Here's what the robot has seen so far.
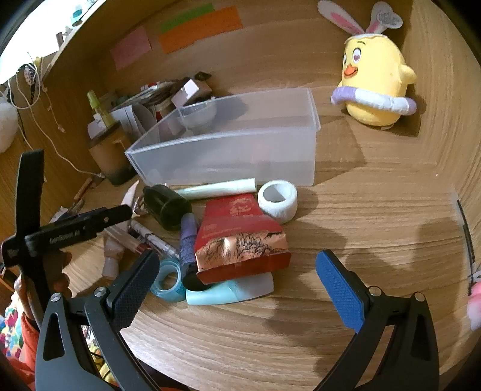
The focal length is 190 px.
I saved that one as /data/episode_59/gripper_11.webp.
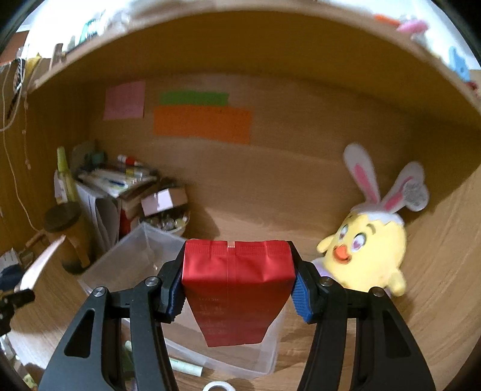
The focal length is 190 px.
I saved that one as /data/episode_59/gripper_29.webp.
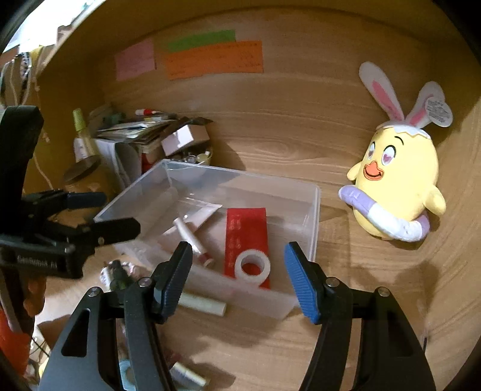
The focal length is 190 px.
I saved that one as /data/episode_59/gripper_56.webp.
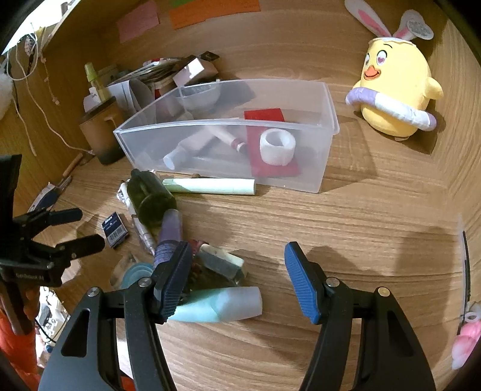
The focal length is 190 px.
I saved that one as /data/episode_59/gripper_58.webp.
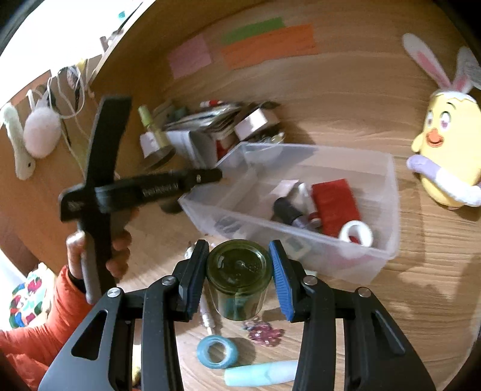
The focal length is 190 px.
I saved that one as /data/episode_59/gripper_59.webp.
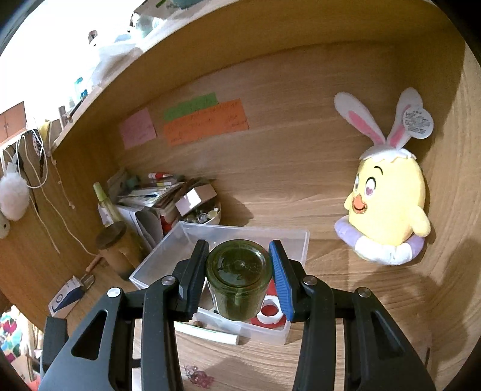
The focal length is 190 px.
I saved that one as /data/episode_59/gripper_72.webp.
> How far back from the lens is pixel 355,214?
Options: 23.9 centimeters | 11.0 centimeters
23.9 centimeters
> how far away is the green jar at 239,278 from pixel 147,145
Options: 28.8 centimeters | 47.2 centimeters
47.2 centimeters
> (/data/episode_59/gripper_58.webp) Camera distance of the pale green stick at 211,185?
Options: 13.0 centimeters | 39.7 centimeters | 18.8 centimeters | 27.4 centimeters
18.8 centimeters
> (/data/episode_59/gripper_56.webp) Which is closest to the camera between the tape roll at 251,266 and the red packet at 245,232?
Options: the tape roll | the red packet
the tape roll
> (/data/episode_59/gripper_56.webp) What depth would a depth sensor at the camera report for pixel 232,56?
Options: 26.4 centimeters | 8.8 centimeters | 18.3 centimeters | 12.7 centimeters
26.4 centimeters
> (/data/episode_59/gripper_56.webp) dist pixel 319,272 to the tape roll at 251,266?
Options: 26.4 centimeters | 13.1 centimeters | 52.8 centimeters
13.1 centimeters
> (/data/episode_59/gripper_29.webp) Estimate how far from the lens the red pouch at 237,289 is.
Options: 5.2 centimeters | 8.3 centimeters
8.3 centimeters
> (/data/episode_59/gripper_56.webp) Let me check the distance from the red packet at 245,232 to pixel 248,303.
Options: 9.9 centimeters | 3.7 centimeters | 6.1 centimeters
9.9 centimeters
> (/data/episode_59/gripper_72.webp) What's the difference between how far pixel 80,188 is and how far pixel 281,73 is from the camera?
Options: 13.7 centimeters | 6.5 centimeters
13.7 centimeters
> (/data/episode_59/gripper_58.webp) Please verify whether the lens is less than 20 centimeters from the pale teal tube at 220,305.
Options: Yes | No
Yes
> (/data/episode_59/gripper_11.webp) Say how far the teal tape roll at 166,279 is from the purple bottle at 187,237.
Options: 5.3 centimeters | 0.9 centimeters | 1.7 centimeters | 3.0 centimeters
5.3 centimeters
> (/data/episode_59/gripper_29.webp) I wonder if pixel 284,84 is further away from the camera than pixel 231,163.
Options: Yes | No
No
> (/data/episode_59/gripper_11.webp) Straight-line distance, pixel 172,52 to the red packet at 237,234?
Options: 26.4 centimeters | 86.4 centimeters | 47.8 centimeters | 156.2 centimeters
47.8 centimeters
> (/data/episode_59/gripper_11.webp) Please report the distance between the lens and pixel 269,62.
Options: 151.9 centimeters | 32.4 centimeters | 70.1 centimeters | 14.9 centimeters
32.4 centimeters
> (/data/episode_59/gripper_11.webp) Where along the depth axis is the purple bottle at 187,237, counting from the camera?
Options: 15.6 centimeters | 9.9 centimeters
15.6 centimeters
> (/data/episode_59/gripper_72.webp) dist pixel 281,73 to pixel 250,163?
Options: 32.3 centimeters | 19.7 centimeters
19.7 centimeters
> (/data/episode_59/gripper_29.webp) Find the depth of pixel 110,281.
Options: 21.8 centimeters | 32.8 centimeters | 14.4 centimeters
21.8 centimeters
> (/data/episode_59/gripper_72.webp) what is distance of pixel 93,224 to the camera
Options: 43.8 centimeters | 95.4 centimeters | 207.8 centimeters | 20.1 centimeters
43.8 centimeters
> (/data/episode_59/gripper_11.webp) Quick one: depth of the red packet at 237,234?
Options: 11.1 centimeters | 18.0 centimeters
11.1 centimeters
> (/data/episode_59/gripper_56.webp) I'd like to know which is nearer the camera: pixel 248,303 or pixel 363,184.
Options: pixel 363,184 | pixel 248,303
pixel 248,303
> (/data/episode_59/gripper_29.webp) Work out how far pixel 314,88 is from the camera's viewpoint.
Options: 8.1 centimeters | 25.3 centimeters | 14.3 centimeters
25.3 centimeters
